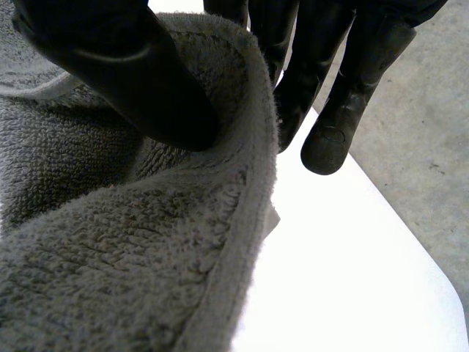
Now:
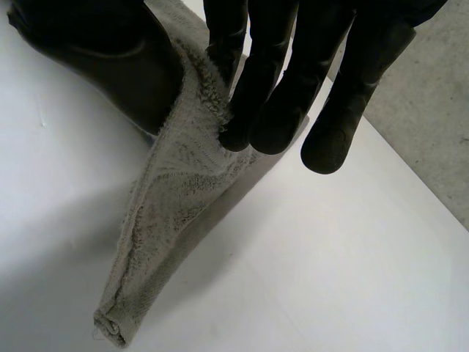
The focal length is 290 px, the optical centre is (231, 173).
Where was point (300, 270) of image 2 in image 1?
[240, 337]
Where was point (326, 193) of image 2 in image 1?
[282, 230]
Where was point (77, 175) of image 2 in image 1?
out of view
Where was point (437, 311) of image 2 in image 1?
out of view
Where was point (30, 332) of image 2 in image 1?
out of view
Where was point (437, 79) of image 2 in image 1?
[409, 100]
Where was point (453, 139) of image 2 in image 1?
[422, 164]
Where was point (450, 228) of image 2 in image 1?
[416, 258]
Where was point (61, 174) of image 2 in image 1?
out of view
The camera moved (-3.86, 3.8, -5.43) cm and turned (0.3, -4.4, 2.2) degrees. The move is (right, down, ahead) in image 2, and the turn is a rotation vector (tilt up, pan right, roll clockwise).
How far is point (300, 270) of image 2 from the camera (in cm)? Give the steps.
In image 1: (240, 337)
Lens distortion: small
Without the rotation = (240, 337) rotated by (-0.3, 4.4, -2.2) degrees = (269, 339)
Disparity in y = 339 - 270 = 69 px
Pixels from centre = 339 - 173 = 166 px
Depth = (focal length × move down - pixels from centre × move ahead) / disparity = (290 × 3.8 - 166 × (-5.43)) / 69 = (1102 - (-901.38)) / 69 = 2003.38 / 69 = 29.0 cm
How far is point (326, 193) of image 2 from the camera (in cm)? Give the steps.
In image 1: (282, 230)
Lens distortion: small
Without the rotation = (282, 230) rotated by (-0.3, 4.4, -2.2) degrees = (308, 230)
Disparity in y = 230 - 193 = 37 px
Pixels from centre = 230 - 173 = 57 px
Depth = (focal length × move down - pixels from centre × move ahead) / disparity = (290 × 3.8 - 57 × (-5.43)) / 37 = (1102 - (-309.51)) / 37 = 1411.51 / 37 = 38.1 cm
